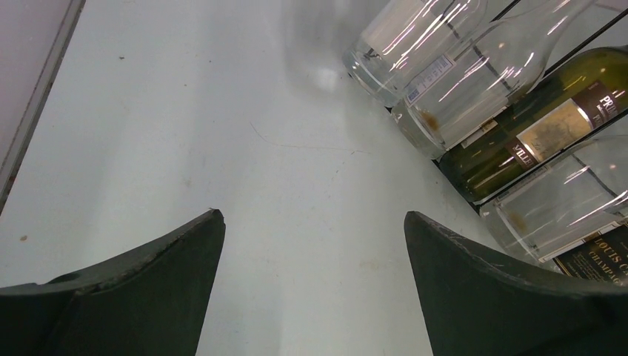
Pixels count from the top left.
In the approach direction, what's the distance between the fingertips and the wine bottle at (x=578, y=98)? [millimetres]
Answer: around 180 millimetres
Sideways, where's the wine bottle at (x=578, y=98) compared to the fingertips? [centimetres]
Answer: 26.7 centimetres to the right
